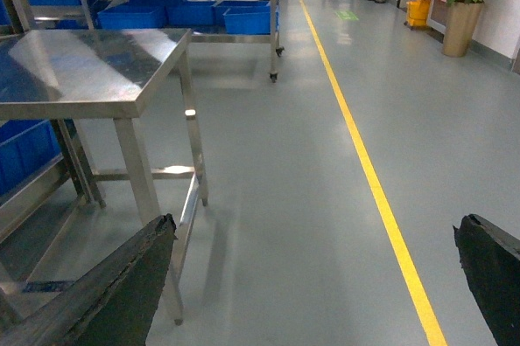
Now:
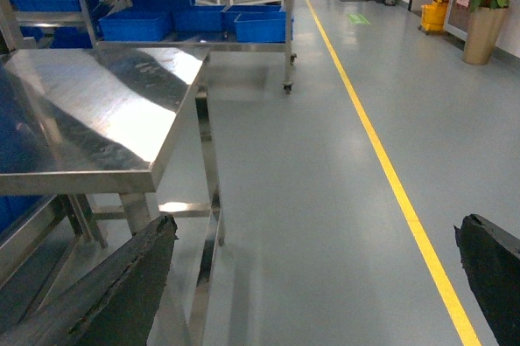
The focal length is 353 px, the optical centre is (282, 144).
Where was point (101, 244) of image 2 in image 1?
[100, 204]
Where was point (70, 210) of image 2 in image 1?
[73, 173]
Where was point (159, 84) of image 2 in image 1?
[145, 53]
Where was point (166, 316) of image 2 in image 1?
hidden
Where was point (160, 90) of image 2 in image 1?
[146, 57]
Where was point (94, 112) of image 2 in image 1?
[94, 70]
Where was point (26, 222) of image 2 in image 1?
[36, 178]
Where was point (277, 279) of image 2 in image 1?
[251, 231]
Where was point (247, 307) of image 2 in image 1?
[224, 251]
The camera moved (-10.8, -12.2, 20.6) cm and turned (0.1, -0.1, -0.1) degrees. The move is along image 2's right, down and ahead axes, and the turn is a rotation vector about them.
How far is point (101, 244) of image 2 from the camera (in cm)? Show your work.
Match in image 1: (100, 204)
Lens distortion: small
Corrected for the turn = (100, 204) rotated by (-0.1, 0.1, 0.1) degrees = (101, 204)
Shift in y = 204 - 244 = -40 px
Pixels from centre = 204 - 144 = 60 px
Depth = (focal length * move down - pixels from centre * move ahead) / shift = (353 * (-12.2) - 60 * 20.6) / (-40) = (-4306.6 - 1236) / (-40) = -5542.6 / (-40) = 138.6 cm
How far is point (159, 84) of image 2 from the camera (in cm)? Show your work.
Match in image 1: (145, 53)
Lens distortion: small
Corrected for the turn = (145, 53) rotated by (-0.1, 0.1, 0.1) degrees = (146, 53)
Shift in y = 53 - 84 = -31 px
Pixels from centre = 53 - 144 = -91 px
Depth = (focal length * move down - pixels from centre * move ahead) / shift = (353 * (-12.2) - (-91) * 20.6) / (-31) = (-4306.6 - (-1874.6)) / (-31) = -2432 / (-31) = 78.5 cm
